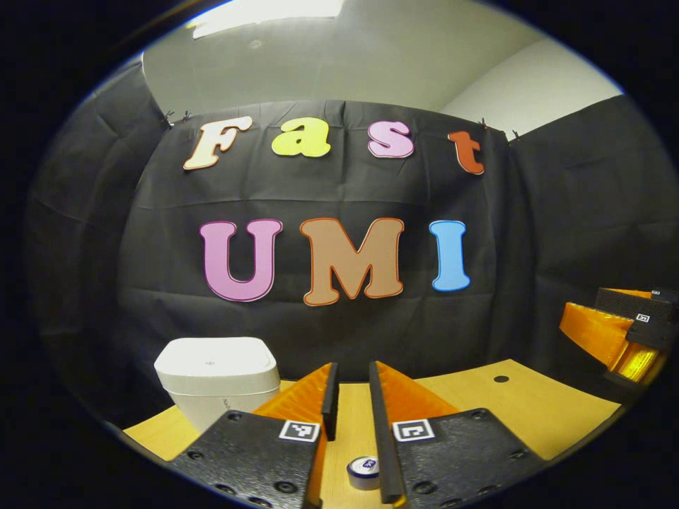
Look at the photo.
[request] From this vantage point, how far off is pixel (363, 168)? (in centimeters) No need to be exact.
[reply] About 74 cm
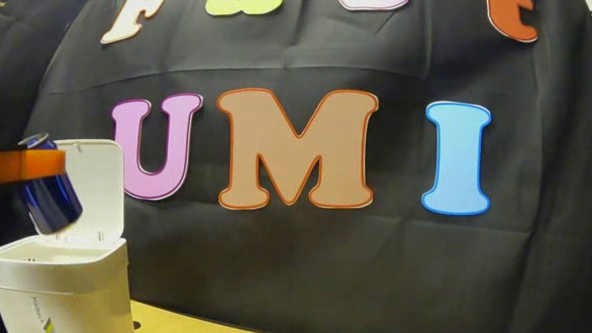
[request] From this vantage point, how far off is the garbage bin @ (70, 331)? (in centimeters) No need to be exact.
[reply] About 28 cm
